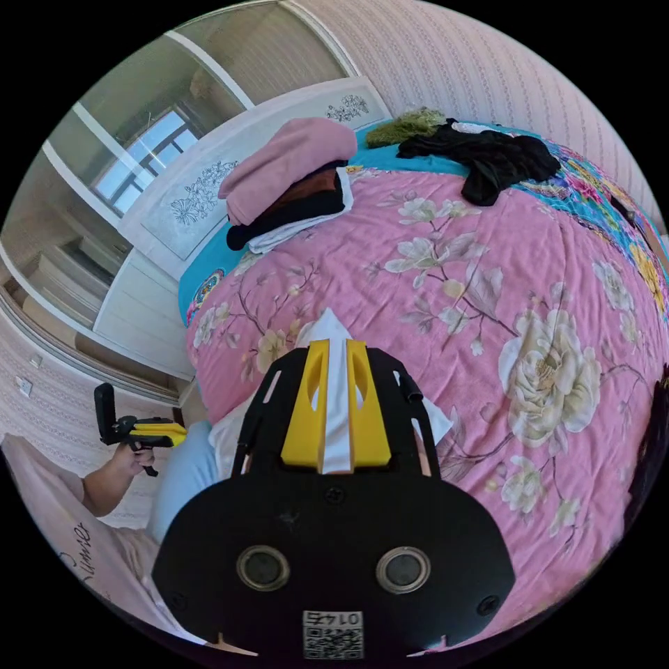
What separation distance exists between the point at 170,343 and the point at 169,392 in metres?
0.480

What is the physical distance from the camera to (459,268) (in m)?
0.216

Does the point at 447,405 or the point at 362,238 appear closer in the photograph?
the point at 447,405

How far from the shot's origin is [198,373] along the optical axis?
0.361 meters

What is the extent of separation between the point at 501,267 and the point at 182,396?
1766mm

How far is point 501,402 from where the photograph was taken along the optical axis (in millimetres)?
146

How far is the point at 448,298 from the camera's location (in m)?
0.212

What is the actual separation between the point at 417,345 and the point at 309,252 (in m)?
0.259

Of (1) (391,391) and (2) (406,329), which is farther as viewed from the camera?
(2) (406,329)

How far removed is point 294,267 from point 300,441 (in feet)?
1.084

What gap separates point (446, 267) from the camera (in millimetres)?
226

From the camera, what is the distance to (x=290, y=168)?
265 mm

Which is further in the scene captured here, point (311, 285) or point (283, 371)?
point (311, 285)

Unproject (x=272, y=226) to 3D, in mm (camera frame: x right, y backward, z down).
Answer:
(-131, -362, -243)

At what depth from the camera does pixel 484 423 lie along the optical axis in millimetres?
145

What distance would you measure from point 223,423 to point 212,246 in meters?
0.738

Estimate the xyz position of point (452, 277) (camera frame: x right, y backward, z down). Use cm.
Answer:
(15.2, -21.7, -8.2)

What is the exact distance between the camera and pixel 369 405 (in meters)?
0.075

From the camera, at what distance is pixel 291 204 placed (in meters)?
0.332

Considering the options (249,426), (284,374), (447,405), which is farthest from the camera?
(447,405)

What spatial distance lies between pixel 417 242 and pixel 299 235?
9.97 inches

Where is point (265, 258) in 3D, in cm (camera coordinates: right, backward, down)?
(-15.6, -40.6, -18.5)

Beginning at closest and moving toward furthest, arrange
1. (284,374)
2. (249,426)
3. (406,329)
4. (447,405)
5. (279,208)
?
(249,426), (284,374), (447,405), (406,329), (279,208)
